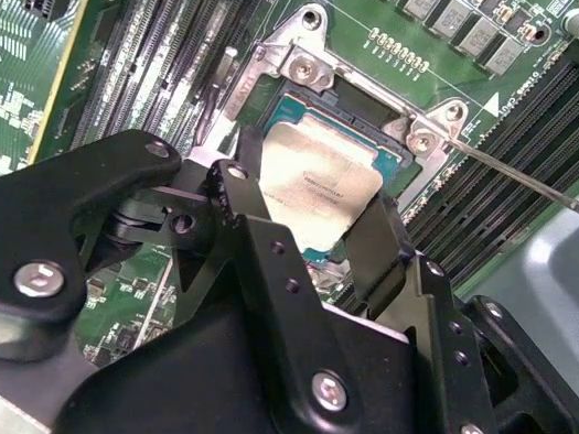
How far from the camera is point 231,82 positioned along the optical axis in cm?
13.7

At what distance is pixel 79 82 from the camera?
0.119 metres

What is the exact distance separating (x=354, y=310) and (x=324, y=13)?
0.401ft

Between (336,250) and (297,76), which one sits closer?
(297,76)

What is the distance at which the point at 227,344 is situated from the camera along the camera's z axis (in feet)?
0.231

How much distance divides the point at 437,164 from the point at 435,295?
6.4cm

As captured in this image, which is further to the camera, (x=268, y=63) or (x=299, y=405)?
(x=268, y=63)

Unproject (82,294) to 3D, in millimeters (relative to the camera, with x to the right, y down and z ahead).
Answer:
(-30, 11, 63)

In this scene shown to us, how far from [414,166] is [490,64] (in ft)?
0.136

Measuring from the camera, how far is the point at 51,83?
0.450ft

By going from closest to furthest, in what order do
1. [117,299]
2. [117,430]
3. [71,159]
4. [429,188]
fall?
[117,430] < [71,159] < [429,188] < [117,299]

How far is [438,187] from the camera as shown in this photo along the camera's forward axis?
0.528ft

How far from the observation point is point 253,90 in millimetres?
138

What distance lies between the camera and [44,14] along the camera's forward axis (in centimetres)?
11.7

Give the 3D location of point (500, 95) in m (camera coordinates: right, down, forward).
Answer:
(0.069, -0.040, 0.142)

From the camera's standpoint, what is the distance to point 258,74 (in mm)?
135

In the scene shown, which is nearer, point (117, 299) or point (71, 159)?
point (71, 159)

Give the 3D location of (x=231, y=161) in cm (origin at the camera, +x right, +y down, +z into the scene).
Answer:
(-1.6, -1.5, 11.6)

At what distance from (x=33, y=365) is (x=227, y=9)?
106 millimetres

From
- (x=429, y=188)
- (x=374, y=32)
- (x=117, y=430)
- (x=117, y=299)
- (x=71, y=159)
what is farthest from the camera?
(x=117, y=299)

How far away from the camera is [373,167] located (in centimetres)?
14.7

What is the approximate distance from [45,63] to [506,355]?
15.4 centimetres

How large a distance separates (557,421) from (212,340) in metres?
0.073
